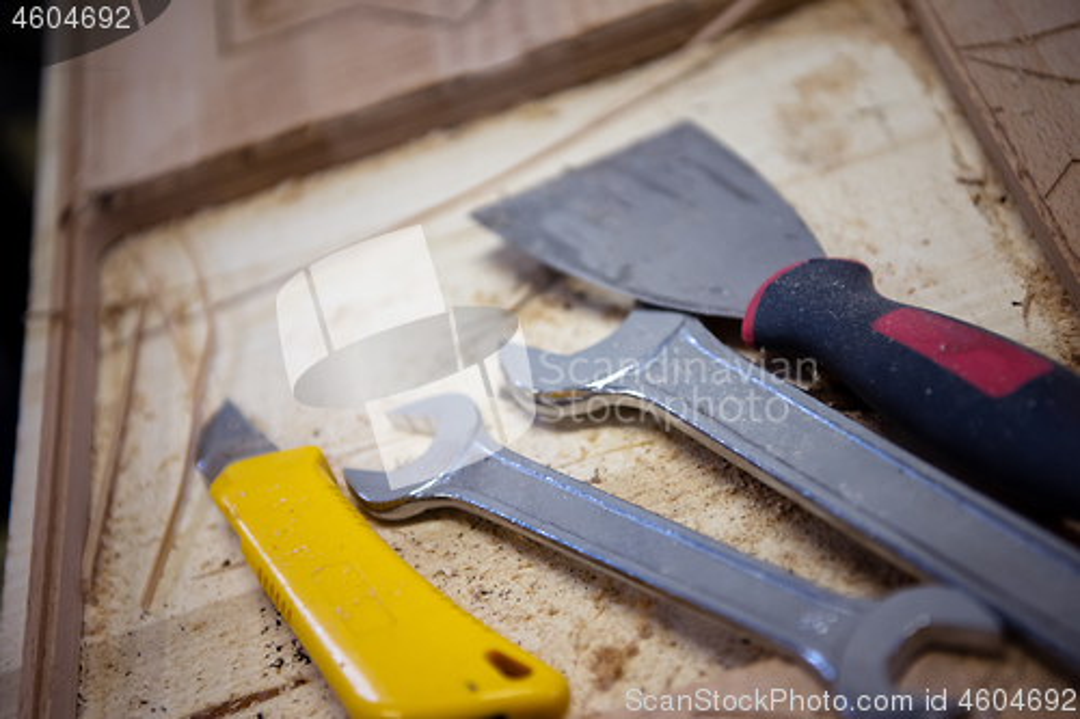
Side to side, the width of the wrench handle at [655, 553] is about 15 millimetres.
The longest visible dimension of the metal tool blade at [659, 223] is 101 millimetres.
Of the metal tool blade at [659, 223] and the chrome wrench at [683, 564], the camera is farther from the metal tool blade.
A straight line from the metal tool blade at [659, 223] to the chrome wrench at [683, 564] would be 109 millimetres long.
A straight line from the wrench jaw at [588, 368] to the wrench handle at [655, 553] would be 58 millimetres long.
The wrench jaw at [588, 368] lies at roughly 230 millimetres from the camera.
